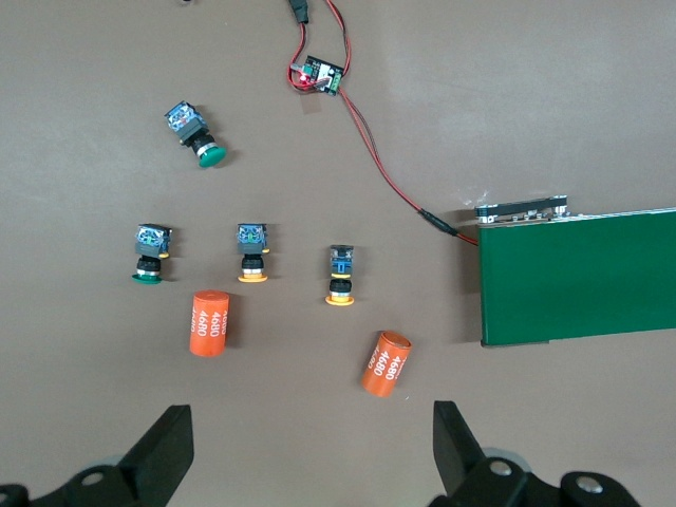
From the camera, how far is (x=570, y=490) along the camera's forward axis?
0.311 feet

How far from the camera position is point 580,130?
0.529 metres

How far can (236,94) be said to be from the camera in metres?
0.528

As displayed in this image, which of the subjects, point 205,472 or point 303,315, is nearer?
point 303,315

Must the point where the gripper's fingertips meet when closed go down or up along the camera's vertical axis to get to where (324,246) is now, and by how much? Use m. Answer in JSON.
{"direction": "up", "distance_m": 0.078}

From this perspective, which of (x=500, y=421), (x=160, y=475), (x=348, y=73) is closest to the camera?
(x=160, y=475)

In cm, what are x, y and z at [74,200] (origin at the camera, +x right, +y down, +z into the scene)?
(-36.6, -8.0, 55.7)

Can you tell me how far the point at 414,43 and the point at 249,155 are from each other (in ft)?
0.834

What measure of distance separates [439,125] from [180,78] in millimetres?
342

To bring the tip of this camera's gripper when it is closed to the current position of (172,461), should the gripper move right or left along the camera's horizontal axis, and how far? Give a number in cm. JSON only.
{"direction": "left", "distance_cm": 4.5}

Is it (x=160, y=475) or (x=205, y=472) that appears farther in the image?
(x=205, y=472)

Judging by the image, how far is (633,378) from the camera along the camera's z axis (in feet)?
1.946

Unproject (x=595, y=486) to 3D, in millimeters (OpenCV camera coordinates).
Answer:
(59, 53, 94)

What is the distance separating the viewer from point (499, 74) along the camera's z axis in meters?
0.518

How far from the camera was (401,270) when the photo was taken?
569mm

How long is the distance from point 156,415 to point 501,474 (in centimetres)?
63.3

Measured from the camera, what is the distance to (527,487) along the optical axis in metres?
0.099

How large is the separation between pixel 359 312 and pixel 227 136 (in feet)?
0.978

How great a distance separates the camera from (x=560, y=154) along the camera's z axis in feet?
1.756

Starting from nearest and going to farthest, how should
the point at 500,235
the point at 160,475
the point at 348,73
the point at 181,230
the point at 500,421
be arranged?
1. the point at 160,475
2. the point at 500,235
3. the point at 348,73
4. the point at 181,230
5. the point at 500,421

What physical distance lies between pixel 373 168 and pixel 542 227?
0.221 m

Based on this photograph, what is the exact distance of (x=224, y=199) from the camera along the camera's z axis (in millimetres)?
555

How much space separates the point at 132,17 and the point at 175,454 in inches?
22.30

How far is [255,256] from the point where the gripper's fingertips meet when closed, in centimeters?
39.8

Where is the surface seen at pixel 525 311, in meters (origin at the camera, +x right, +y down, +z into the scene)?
(0.228, 0.066, 0.505)

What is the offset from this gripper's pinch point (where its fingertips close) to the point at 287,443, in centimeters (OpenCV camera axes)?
(-7.1, 22.0, 45.7)
